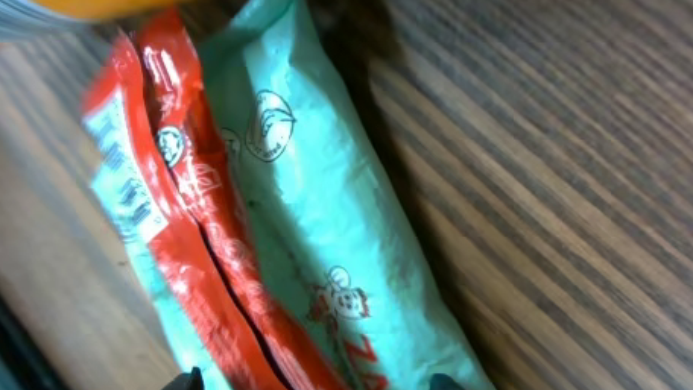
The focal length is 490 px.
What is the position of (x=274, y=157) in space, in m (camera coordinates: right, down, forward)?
(-0.014, -0.007, 0.097)

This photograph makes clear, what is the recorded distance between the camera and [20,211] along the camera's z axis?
8.17 inches

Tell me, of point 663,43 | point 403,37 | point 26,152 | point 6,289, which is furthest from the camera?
point 6,289

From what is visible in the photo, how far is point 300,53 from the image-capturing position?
0.315 feet

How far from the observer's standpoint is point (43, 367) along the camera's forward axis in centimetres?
22.8

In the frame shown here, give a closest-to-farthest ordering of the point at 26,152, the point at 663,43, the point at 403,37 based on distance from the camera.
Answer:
1. the point at 663,43
2. the point at 403,37
3. the point at 26,152

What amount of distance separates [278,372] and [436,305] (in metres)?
0.03

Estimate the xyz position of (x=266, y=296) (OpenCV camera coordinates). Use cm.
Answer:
(-1.5, 1.9, 9.2)

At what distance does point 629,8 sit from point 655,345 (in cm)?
6.0

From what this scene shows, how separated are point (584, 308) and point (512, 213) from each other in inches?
0.91

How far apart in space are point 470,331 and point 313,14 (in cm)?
8.0

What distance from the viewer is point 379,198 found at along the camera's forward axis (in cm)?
9.6

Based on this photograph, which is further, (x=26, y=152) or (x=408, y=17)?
(x=26, y=152)

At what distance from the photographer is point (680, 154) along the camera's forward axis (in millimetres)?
86

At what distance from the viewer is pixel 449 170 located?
10.6 centimetres

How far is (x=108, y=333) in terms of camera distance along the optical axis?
0.641ft

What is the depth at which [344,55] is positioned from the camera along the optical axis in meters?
0.11

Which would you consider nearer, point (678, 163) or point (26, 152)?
point (678, 163)

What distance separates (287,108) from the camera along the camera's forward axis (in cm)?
9.6

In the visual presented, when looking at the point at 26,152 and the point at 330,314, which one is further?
the point at 26,152

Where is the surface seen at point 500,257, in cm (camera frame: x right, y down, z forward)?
(3.2, 1.3, 10.5)

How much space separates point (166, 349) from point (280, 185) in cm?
11.2

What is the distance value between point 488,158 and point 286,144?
4.1 centimetres
